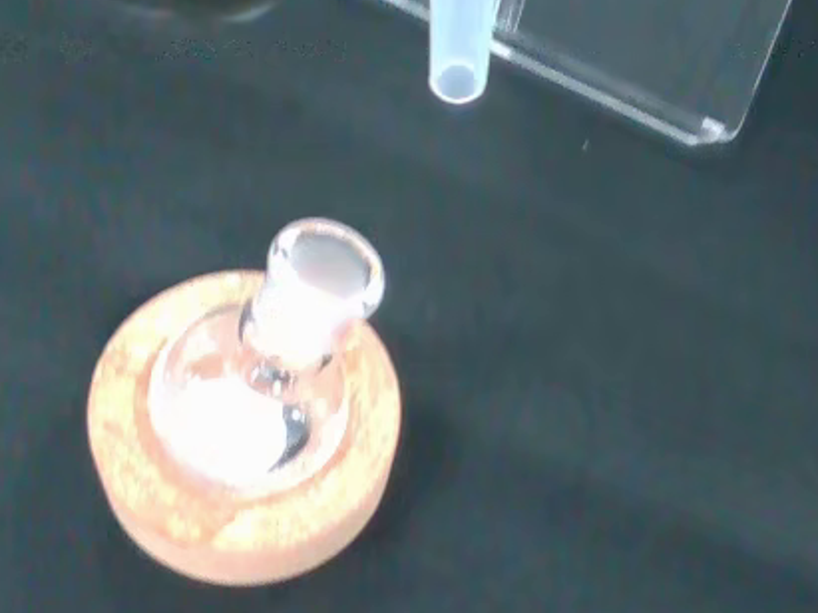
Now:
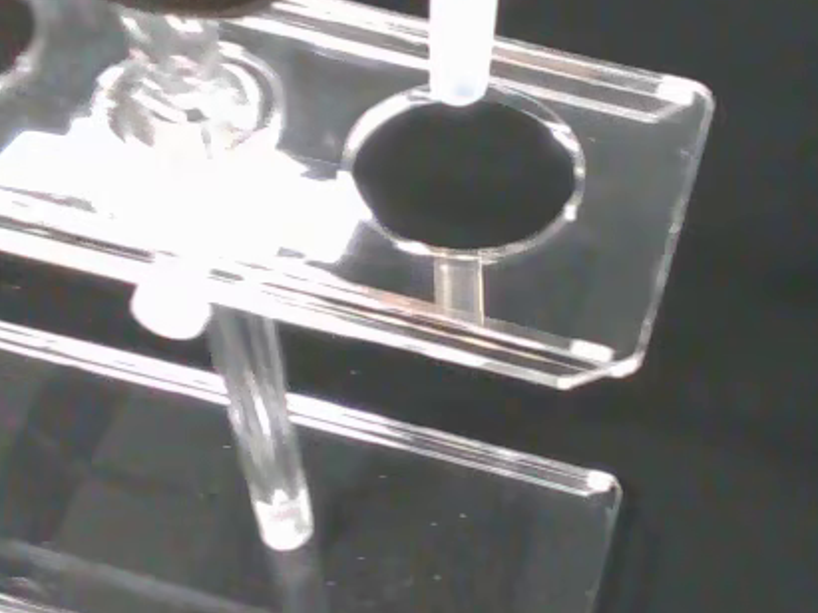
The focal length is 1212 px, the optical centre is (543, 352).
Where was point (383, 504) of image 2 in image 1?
out of view
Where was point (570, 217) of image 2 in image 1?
out of view
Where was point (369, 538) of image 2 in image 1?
out of view
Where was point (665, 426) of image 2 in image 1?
out of view
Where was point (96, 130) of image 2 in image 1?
out of view
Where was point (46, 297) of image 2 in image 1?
out of view
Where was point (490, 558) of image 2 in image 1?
out of view
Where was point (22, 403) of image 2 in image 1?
out of view
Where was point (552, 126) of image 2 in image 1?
out of view
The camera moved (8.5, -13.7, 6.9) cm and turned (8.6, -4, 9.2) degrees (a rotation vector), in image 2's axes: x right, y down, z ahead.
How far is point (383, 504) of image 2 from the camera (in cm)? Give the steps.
In image 1: out of view, so can't triangulate
Depth by eye ≈ 39.4 cm
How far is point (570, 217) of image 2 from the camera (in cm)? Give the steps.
In image 1: out of view, so can't triangulate
Depth by eye ≈ 22.8 cm
